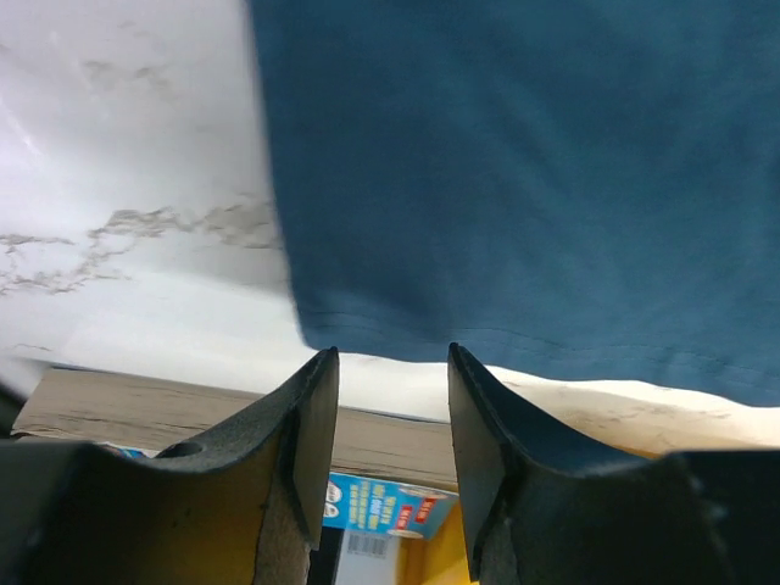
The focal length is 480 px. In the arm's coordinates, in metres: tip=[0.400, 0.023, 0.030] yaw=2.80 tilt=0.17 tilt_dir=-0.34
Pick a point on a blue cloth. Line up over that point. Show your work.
Blue cloth: at (534, 183)
Where the gripper would land: (398, 318)
Error right in the picture ~ 0.032 m
Error up in the picture ~ 0.056 m
Picture right, in the arm's axes = (cos(yaw), sin(yaw)) = (cos(2.80), sin(2.80)) = (-0.942, 0.335)
Picture up, in the arm's axes = (-sin(yaw), cos(yaw)) = (-0.335, -0.942)
Move = error right * picture right + error up * picture up = 0.032 * (-0.942, 0.335) + 0.056 * (-0.335, -0.942) = (-0.049, -0.042) m
Goal = tip + move = (0.400, 0.023) + (-0.049, -0.042) = (0.351, -0.019) m
Distance to move = sqrt((-0.049)**2 + (-0.042)**2) = 0.065 m
Already lined up (within 0.02 m)? 0.065 >= 0.02, so no
